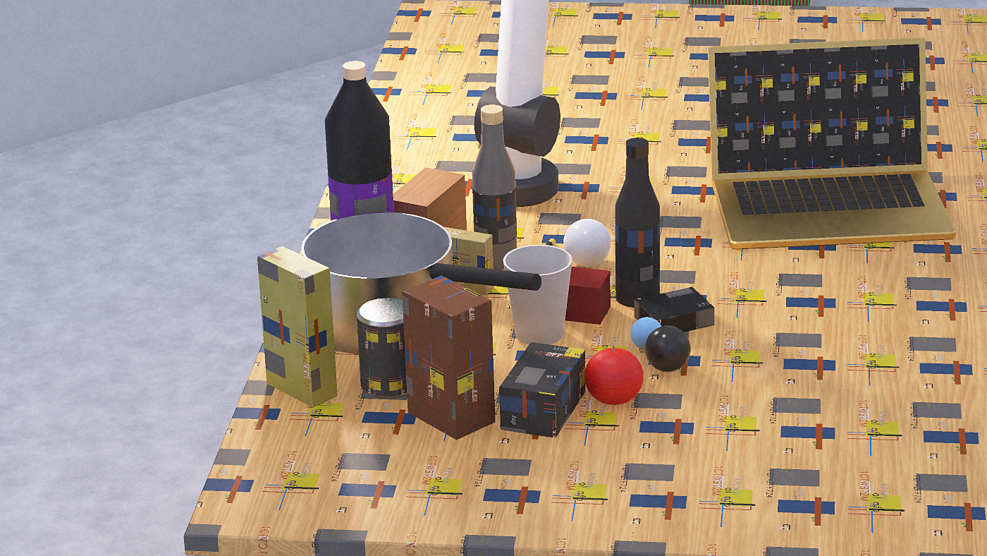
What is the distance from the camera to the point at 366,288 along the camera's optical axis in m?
3.441

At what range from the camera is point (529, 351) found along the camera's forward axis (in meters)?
3.355

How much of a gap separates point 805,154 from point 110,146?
9.001 feet

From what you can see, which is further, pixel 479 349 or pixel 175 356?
pixel 175 356

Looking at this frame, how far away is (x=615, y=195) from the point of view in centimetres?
390.9

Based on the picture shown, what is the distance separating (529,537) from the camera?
10.110ft

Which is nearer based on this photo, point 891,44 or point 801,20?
point 891,44

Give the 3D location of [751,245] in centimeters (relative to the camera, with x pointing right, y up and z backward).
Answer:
(36.3, 4.5, -373.4)

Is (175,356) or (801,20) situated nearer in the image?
(801,20)

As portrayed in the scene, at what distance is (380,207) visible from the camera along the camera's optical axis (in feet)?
11.887

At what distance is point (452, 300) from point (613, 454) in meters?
0.271

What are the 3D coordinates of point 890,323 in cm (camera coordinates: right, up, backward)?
(52.8, -6.0, -352.7)

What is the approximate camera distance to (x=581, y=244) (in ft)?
12.013

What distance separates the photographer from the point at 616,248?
11.714 feet

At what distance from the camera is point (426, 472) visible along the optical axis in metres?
3.218

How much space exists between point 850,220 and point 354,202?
2.363 feet

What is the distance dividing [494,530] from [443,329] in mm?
273
